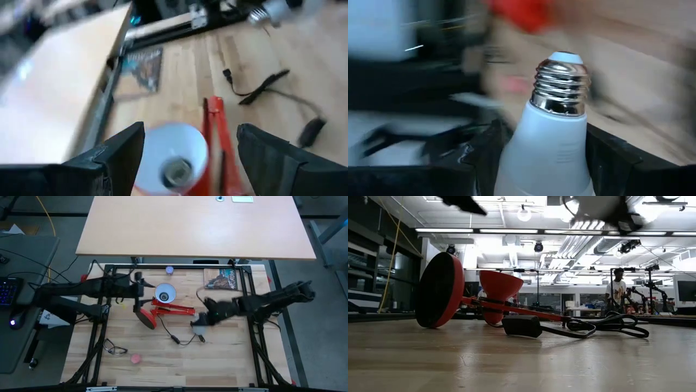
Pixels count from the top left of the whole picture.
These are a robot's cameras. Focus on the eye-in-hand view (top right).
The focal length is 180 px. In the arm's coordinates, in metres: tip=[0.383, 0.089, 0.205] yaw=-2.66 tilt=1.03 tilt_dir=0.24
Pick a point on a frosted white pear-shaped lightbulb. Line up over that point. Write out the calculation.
Frosted white pear-shaped lightbulb: pixel (546, 147)
Spot straight below the gripper: (676, 99)
Error right in the image ≈ 0.025 m (measured in the arm's xy plane; from this camera angle, the point appears left of the landing spot)
Error up in the image ≈ 0.000 m
Image right, in the arm's axes = (cos(yaw), sin(yaw)) = (cos(-2.66), sin(-2.66)) = (-0.886, -0.463)
Image up, in the arm's axes = (-sin(yaw), cos(yaw)) = (0.463, -0.886)
Move = error right · image right + error up · image up = 0.025 · (-0.886, -0.463) + 0.000 · (0.463, -0.886) = (-0.022, -0.012) m
Target = tip + move = (0.383, 0.089) + (-0.022, -0.012) = (0.361, 0.077) m
Distance to move = √((-0.022)² + (-0.012)²) = 0.025 m
Already lined up (within 0.02 m)? 0.025 ≥ 0.02, so no
